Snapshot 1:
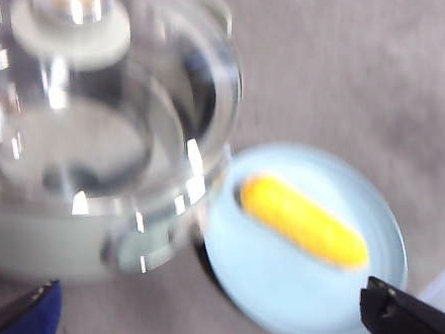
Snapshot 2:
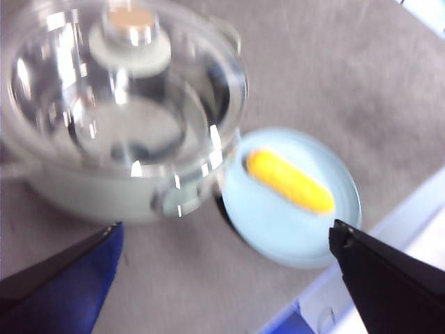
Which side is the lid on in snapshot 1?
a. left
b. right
a. left
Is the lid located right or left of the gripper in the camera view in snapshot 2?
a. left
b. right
a. left
